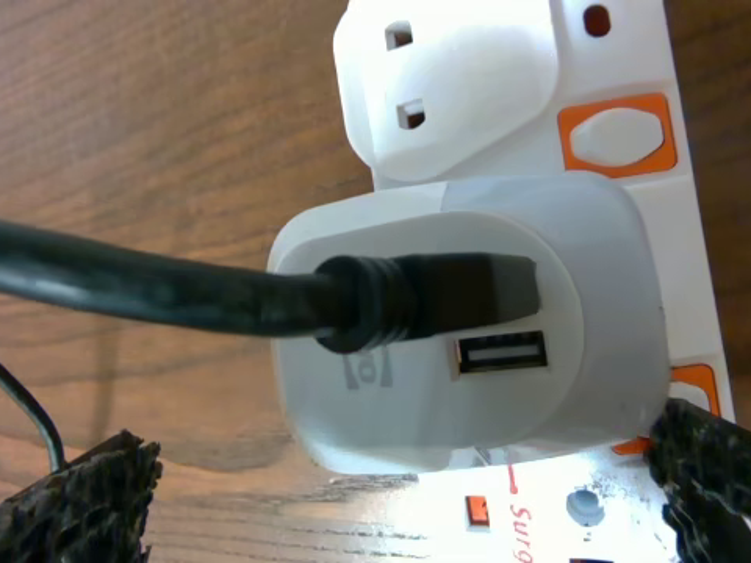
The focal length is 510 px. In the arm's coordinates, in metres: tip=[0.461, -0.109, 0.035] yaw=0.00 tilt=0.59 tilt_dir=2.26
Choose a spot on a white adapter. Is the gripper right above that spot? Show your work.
White adapter: pixel (534, 388)
Going straight down, the gripper lands at: (380, 465)
Offset right in the image ≈ 0.029 m
Offset up in the image ≈ 0.019 m
Image right, in the arm's axes = (cos(yaw), sin(yaw)) = (cos(0.00), sin(0.00)) = (1.000, 0.000)
Image up, in the arm's axes = (-sin(yaw), cos(yaw)) = (0.000, 1.000)
Move = offset right × image right + offset up × image up = 0.029 × (1.000, 0.000) + 0.019 × (0.000, 1.000) = (0.029, 0.019) m
Goal = tip + move = (0.461, -0.109) + (0.029, 0.019) = (0.490, -0.090) m
Distance to move = √(0.029² + 0.019²) = 0.035 m
Lined up (within 0.02 m)? 0.035 ≥ 0.02, so no
